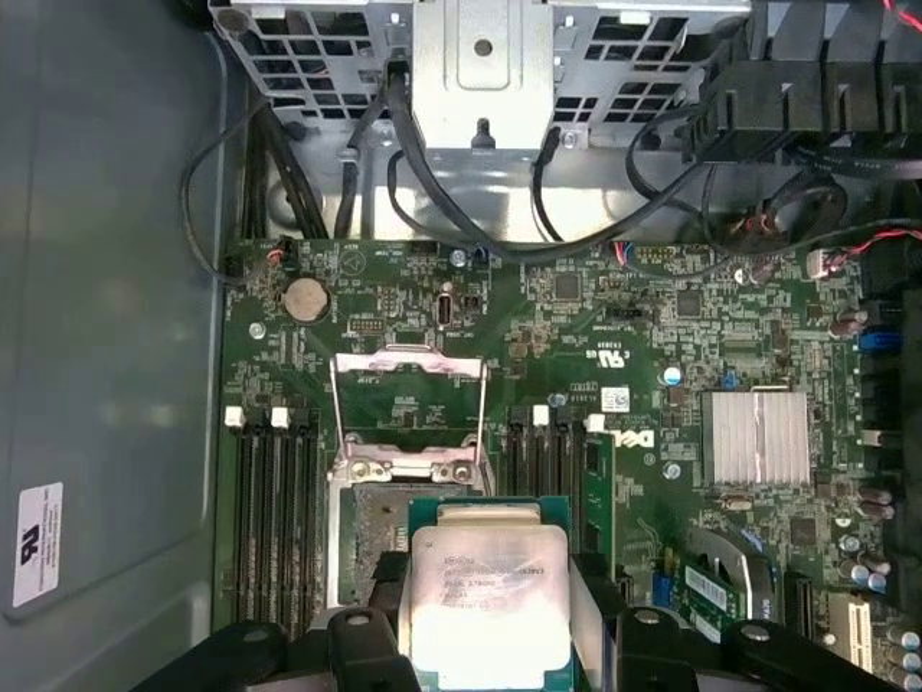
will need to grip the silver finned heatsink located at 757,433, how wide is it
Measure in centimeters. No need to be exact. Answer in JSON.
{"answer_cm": 5}

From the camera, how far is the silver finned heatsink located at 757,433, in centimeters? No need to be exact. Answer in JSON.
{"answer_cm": 26}

